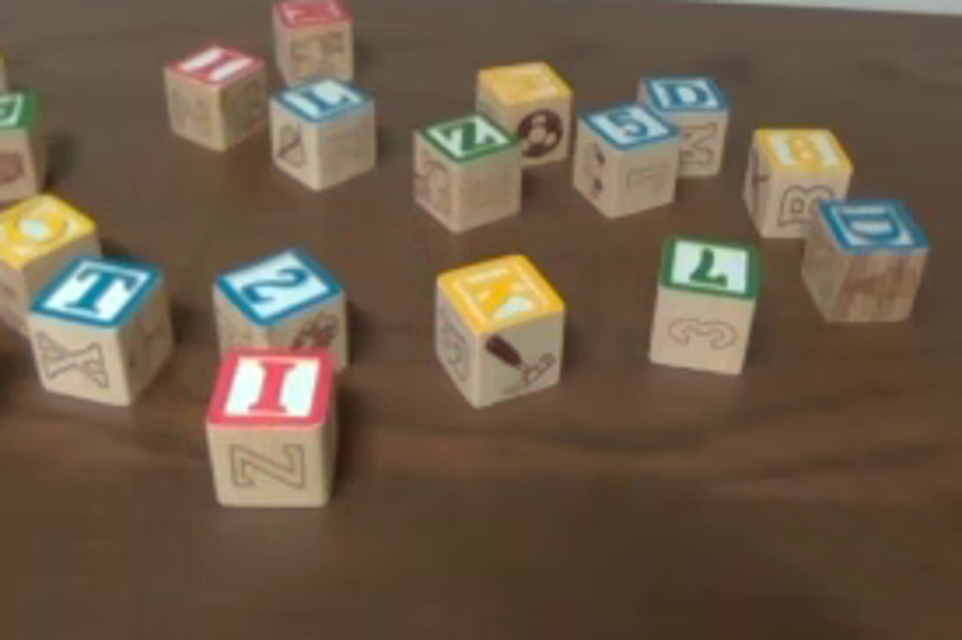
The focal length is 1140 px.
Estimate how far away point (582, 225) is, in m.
0.421
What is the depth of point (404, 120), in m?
0.482
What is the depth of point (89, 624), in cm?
27.2
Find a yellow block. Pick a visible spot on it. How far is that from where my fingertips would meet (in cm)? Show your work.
Where the fingertips would meet: pixel (508, 625), depth ≈ 9.5 cm
Yellow block: pixel (494, 288), depth ≈ 33.9 cm
Ahead = object depth - fingertip depth = 33.9 - 9.5 = 24.4 cm
Right of the fingertips ≈ -0.4 cm
Down from the fingertips ≈ -1.1 cm
Total distance = √(ahead² + right² + down²) = √(24.4² + (-0.4)² + (-1.1)²) = 24.4 cm
